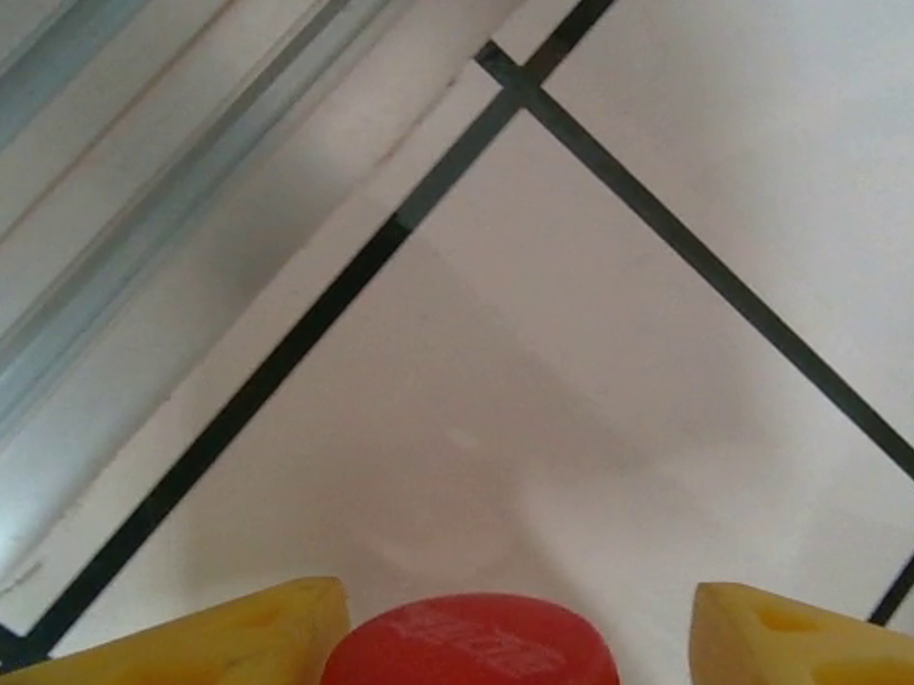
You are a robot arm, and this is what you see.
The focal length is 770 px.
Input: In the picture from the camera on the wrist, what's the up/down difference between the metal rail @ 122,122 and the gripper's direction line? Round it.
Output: 5 centimetres up
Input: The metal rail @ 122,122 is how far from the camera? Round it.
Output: about 10 centimetres
